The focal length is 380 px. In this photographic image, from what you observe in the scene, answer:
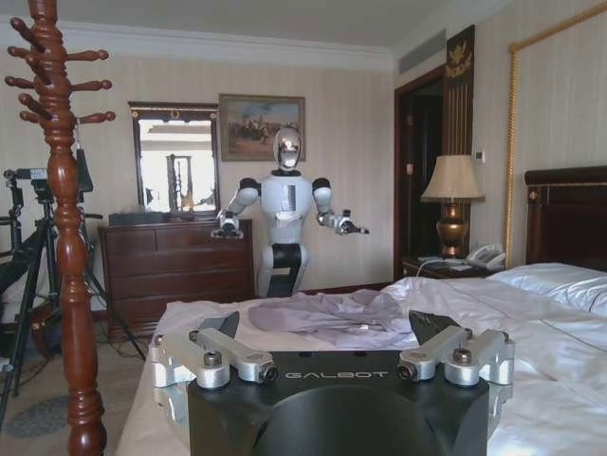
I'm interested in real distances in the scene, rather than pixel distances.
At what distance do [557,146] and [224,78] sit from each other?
2.672 m

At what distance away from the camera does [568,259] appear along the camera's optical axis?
2.039 m

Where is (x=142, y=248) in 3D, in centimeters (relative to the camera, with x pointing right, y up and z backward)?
(-126.7, -11.9, -289.3)

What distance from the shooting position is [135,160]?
3.196m

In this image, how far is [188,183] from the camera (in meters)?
3.333

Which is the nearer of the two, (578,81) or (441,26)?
(578,81)

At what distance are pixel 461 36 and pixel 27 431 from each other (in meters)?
3.625

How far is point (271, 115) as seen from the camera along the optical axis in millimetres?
3514

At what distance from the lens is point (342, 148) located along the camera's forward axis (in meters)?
3.760

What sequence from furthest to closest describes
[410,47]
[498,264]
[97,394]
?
1. [410,47]
2. [498,264]
3. [97,394]

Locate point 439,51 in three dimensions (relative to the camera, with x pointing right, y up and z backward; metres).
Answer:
(1.115, 1.510, -3.090)

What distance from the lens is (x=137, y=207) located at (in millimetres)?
3228

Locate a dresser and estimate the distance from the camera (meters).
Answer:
(175, 266), 3.001 meters

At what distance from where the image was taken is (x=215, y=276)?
3.116 meters

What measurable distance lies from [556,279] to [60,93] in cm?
209.7

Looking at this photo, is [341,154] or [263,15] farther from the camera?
[341,154]

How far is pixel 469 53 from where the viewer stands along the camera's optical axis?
2.727 metres

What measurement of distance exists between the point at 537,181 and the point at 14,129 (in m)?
3.777
